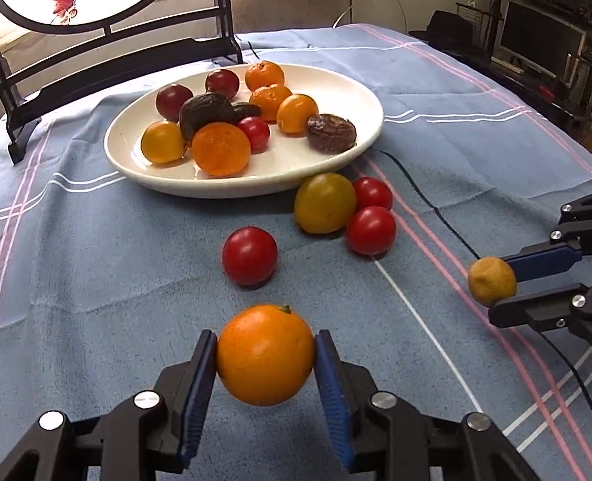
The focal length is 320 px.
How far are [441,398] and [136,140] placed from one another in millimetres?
321

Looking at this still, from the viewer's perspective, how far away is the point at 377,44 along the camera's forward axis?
0.579 metres

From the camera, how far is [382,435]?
0.068m

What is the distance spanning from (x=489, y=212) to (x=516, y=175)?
0.315 feet

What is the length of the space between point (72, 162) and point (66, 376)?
22.5cm

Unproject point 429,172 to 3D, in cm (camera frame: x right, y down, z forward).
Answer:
(11.1, -5.7, 24.8)

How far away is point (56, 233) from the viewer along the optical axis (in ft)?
0.642

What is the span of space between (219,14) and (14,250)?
41.1 centimetres

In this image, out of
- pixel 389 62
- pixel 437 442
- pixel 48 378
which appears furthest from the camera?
pixel 389 62

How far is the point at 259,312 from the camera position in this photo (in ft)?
0.369

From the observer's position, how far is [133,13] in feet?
1.061

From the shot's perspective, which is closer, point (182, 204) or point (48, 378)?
point (48, 378)

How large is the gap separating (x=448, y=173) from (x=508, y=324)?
147mm

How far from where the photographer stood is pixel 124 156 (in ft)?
0.805

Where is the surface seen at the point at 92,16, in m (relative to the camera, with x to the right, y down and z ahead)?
(-0.262, -0.313, 0.292)

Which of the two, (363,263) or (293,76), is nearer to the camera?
(363,263)

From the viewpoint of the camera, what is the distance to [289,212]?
223 mm

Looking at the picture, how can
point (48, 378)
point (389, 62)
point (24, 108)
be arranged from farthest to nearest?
point (389, 62) > point (24, 108) > point (48, 378)

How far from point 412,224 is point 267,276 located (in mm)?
113

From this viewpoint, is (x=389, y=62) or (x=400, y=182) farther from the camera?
(x=389, y=62)

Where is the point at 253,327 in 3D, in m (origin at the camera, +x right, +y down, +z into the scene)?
(-0.014, 0.030, 0.107)

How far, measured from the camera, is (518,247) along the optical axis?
0.677 feet

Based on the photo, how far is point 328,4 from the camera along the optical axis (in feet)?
3.262
